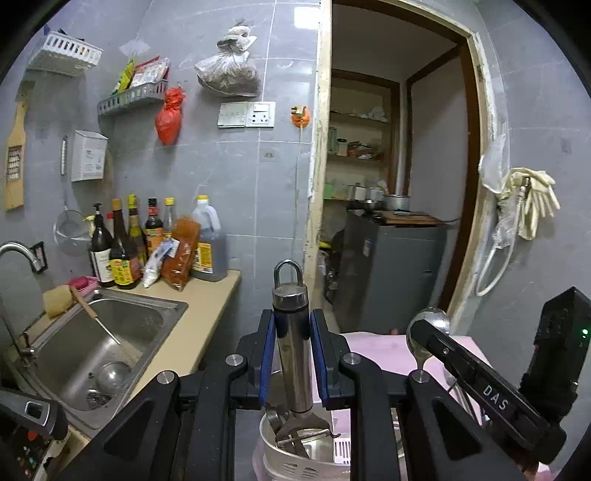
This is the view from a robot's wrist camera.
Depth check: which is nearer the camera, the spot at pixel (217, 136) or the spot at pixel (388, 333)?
spot at pixel (217, 136)
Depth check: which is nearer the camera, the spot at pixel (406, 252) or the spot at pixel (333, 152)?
spot at pixel (406, 252)
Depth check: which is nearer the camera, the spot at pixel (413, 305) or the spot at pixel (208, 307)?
spot at pixel (208, 307)
